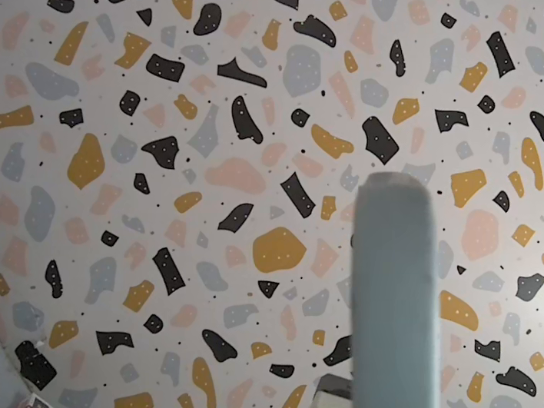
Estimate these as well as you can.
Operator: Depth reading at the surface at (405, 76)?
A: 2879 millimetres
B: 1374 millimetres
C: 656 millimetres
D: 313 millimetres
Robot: C: 656 millimetres
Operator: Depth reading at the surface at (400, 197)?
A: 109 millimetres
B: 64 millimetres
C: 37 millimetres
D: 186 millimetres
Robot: B: 64 millimetres
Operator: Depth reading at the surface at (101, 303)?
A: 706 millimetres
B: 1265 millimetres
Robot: A: 706 millimetres
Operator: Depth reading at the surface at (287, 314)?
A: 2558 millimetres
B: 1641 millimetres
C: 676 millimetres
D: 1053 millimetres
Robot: C: 676 millimetres
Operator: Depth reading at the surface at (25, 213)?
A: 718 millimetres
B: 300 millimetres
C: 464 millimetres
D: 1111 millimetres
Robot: A: 718 millimetres
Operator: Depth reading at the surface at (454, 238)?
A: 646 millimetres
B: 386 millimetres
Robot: A: 646 millimetres
